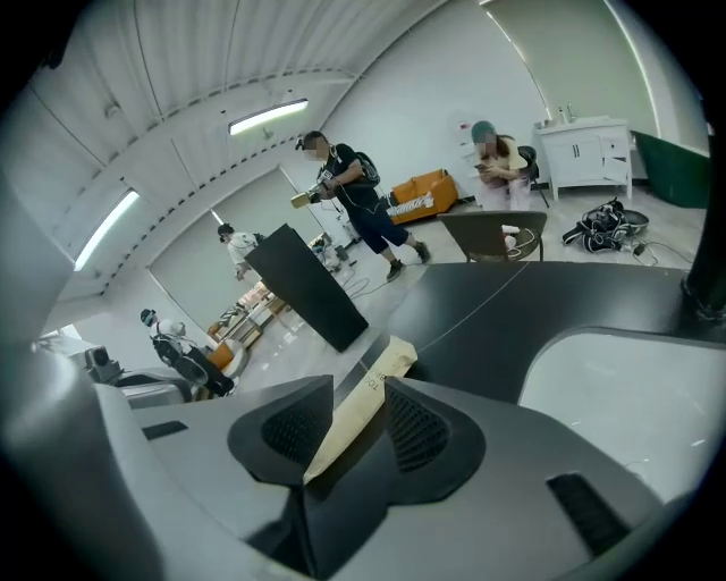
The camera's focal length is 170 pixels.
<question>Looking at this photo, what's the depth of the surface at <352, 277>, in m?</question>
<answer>2.51 meters</answer>
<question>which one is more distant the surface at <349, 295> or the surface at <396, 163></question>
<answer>The surface at <396, 163></answer>
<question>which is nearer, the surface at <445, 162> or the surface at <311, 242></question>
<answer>The surface at <445, 162></answer>
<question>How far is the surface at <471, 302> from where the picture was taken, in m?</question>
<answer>0.19 meters</answer>
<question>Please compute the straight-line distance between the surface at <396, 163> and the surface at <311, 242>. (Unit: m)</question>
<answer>2.38 meters</answer>
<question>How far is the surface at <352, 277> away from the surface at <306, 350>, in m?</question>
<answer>1.22 meters</answer>
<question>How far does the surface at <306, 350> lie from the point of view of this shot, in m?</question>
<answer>1.74 meters</answer>
